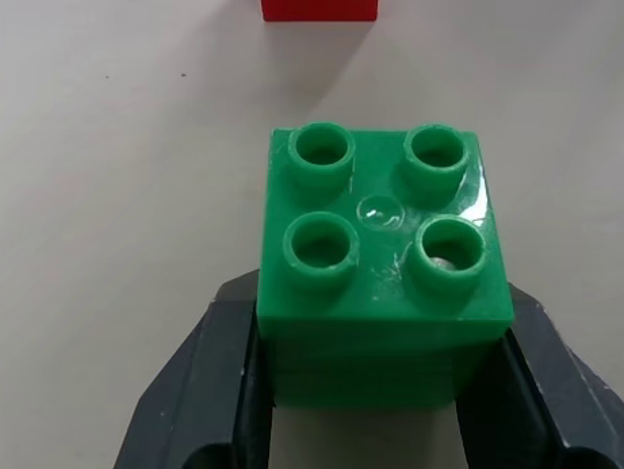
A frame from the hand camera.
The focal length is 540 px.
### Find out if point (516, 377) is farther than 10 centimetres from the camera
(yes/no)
no

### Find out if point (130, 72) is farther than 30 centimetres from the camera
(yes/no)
no

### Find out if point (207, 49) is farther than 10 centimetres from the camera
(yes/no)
yes

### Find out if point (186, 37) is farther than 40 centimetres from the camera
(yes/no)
no

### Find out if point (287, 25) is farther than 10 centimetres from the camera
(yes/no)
yes

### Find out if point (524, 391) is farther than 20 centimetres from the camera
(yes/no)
no

